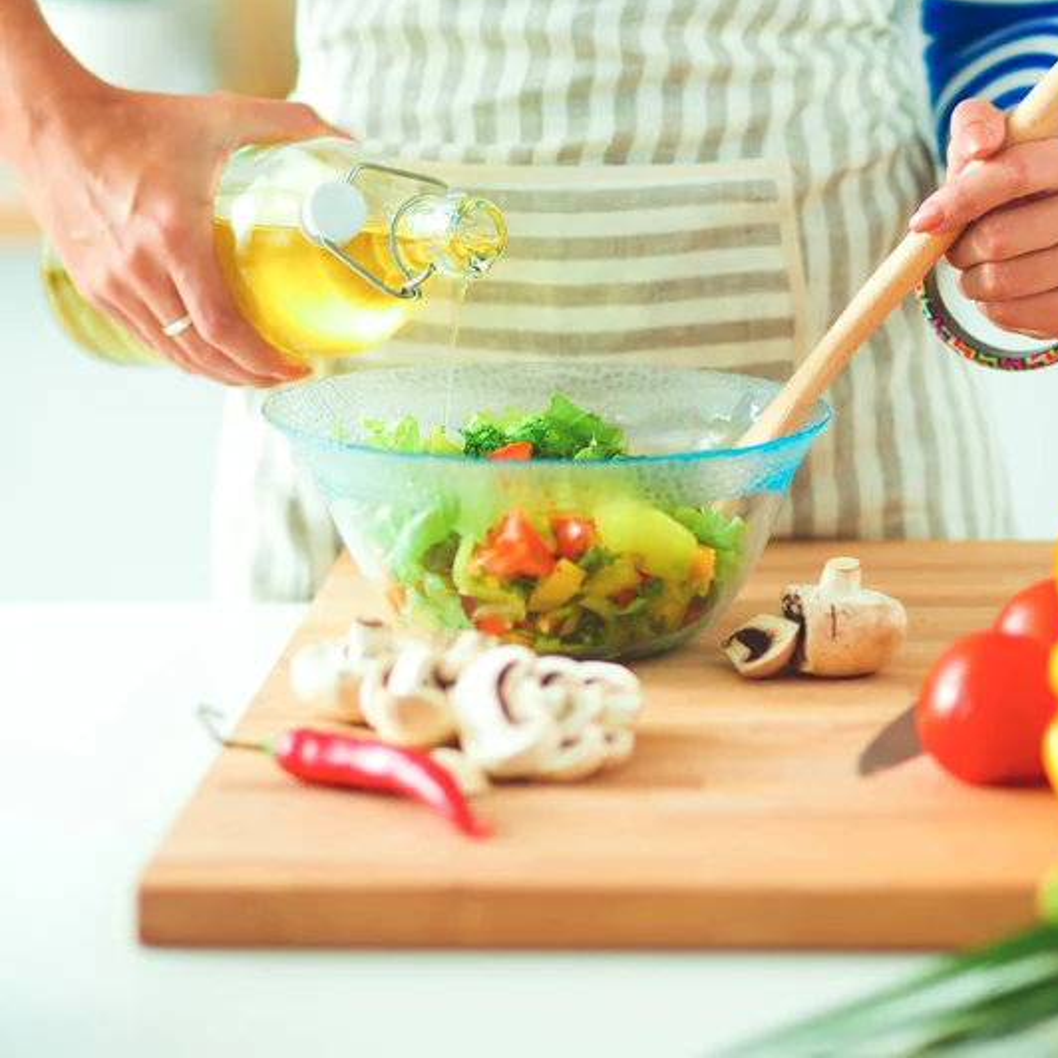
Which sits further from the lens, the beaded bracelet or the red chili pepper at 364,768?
The beaded bracelet lies farther out.

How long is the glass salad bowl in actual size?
Roughly 8.0in.

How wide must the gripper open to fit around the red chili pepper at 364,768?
0.7in wide.

